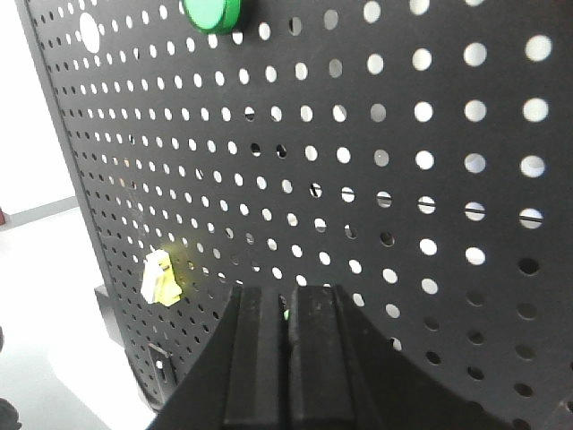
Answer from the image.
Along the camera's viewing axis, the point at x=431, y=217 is 157 millimeters out.
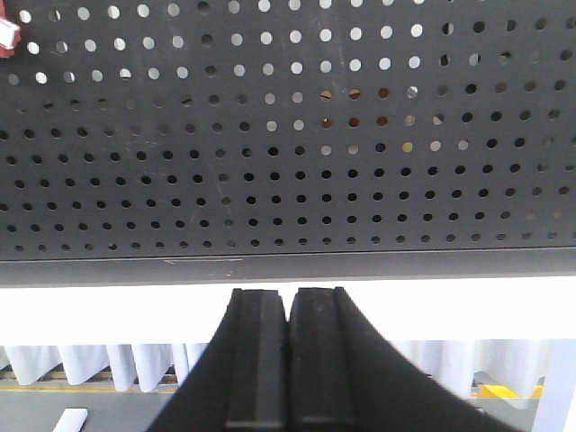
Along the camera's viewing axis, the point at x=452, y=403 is 67 millimeters out.
